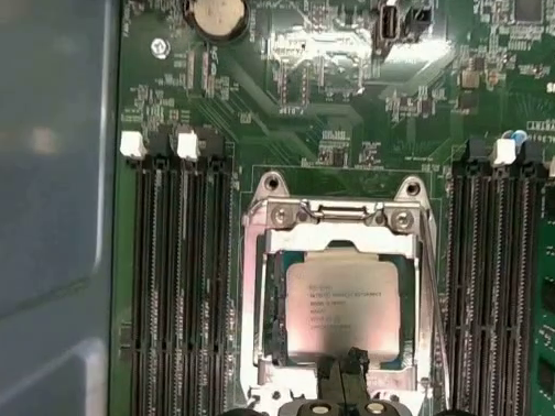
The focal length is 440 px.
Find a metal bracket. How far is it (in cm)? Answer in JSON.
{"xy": [252, 291], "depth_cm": 17.3}
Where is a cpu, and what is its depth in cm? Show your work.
Position in the image: (344, 306)
Opposite edges: (284, 301), (399, 305)
Apparent size = sqrt((399 - 284)^2 + (305 - 301)^2) = 115 px
Real size: about 4.4 cm
Depth = focal length * real size / apparent size = 440 * 4.4 / 115 = 16.8 cm
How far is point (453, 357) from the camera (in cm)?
17.4
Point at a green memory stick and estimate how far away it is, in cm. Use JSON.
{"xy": [552, 302], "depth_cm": 15.7}
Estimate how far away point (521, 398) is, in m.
0.173
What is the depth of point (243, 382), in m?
0.174
